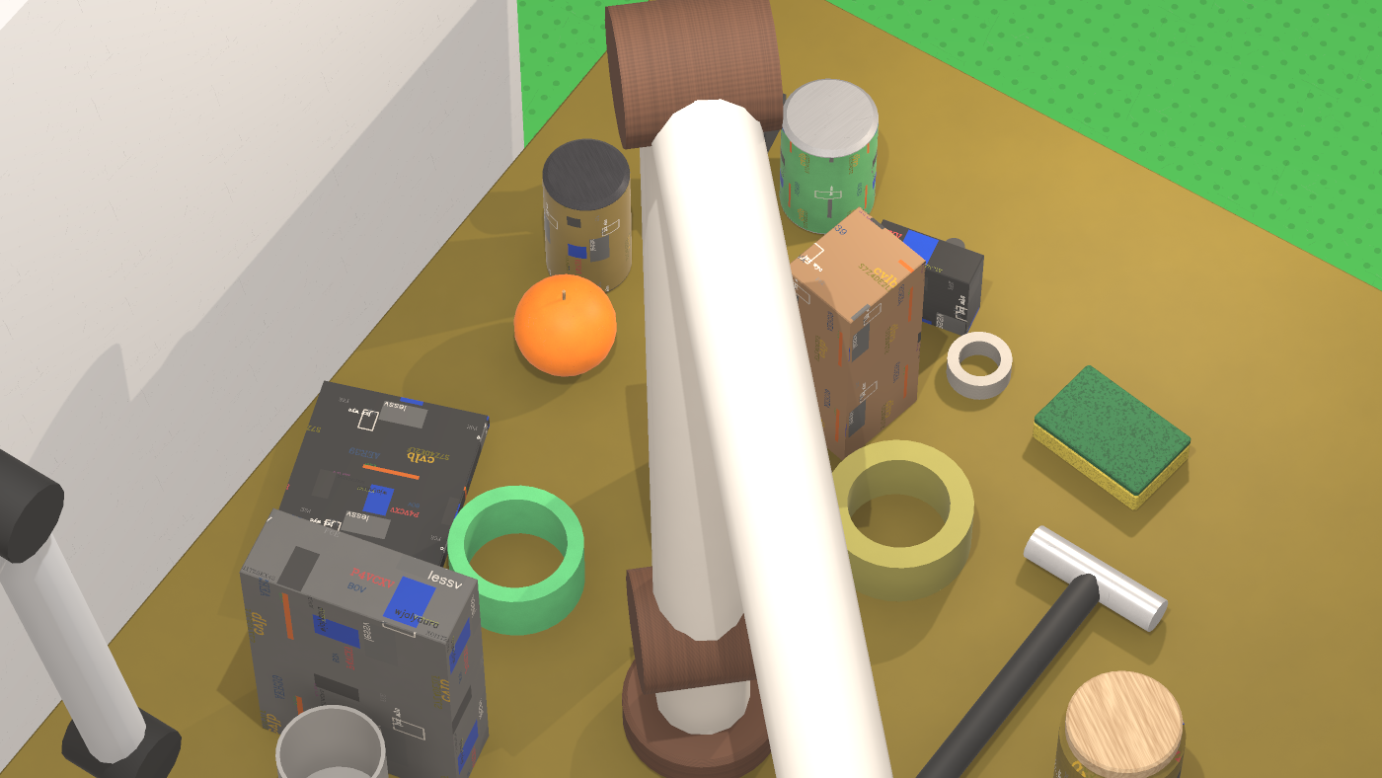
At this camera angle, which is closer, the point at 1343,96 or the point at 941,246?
the point at 941,246

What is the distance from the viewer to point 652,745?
3632 mm

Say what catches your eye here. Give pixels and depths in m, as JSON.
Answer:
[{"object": "jar", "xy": [1120, 730], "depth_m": 3.546}]

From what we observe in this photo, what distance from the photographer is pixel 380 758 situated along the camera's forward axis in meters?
3.56

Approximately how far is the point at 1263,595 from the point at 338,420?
703 mm

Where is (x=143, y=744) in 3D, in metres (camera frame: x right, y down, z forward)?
(-0.370, 0.241, 3.421)

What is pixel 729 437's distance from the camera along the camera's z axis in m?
3.01

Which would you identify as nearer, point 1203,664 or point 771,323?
point 771,323

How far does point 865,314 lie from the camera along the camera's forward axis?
365.4 cm

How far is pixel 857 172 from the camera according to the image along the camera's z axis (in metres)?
3.85

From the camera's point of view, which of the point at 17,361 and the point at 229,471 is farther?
the point at 229,471

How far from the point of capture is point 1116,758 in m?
3.53

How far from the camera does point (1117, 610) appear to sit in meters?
3.72

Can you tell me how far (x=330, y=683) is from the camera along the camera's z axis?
3.58m

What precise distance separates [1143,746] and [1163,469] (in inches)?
11.88

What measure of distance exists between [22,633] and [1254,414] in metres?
1.01

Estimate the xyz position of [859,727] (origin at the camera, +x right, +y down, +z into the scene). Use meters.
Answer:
(0.099, 0.199, 2.977)

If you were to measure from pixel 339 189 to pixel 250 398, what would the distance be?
0.20 m
